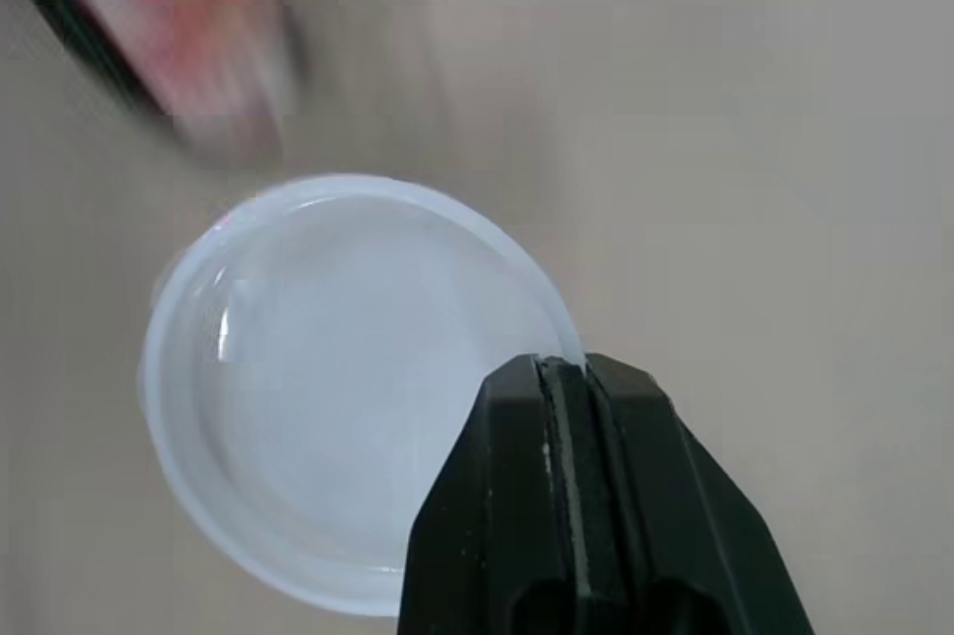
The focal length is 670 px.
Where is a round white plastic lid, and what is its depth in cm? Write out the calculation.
Position in the image: (328, 332)
Opposite edges: (212, 540), (458, 203)
Apparent size = √((458 - 212)² + (540 - 203)²) = 417 px
Actual size ≈ 7.0 cm
Depth = focal length · actual size / apparent size = 670 · 7.0 / 417 = 11.2 cm
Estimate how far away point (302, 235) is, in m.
0.114
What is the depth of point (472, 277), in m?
0.114
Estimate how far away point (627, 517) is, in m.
0.062
